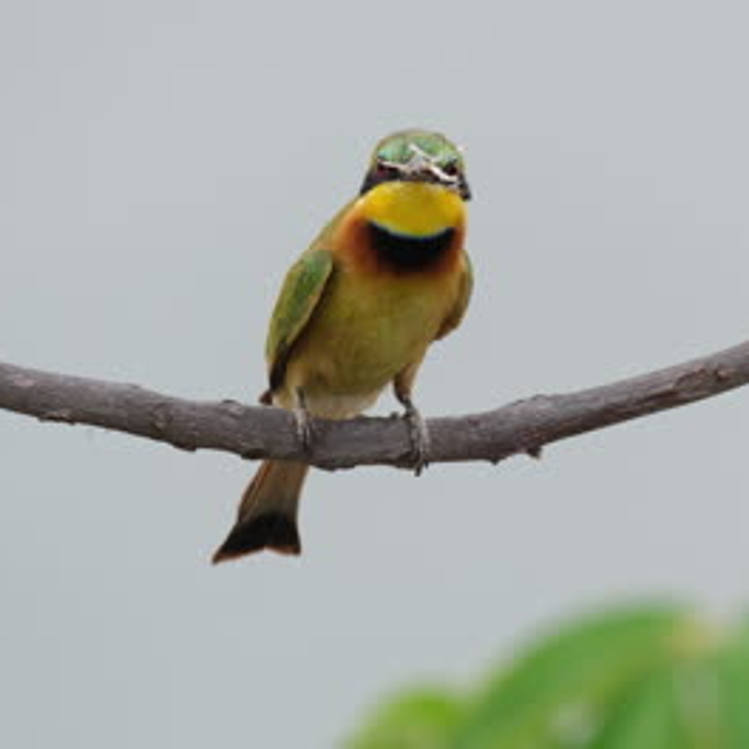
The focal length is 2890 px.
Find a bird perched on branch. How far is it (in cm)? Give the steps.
Position in the image: (361, 313)
Edges: (236, 557), (446, 143)
Apparent size = √((446 - 236)² + (557 - 143)²) = 464 px
Physical size ≈ 15.0 cm
Depth = focal length × physical size / apparent size = 2890 × 15.0 / 464 = 93.4 cm
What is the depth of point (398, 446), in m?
0.85
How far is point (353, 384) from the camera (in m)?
0.94
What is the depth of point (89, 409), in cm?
76.1
